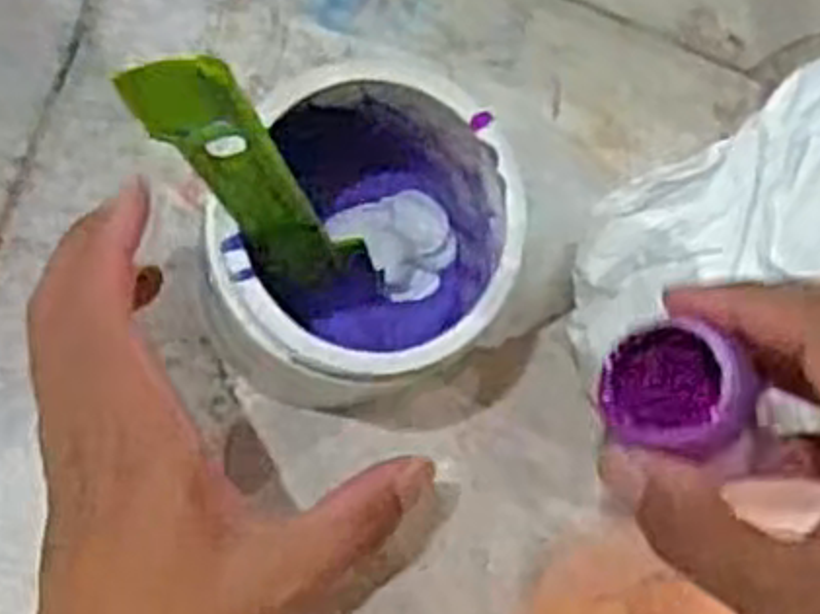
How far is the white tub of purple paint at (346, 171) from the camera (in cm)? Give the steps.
Endpoints: (363, 63), (363, 405)
True span ≈ 12.2 cm
Span in the image = 405 - 63 = 342 px
Focal length ≈ 1340 px
Depth = focal length · true span / span in the image = 1340 · 12.2 / 342 = 47.8 cm
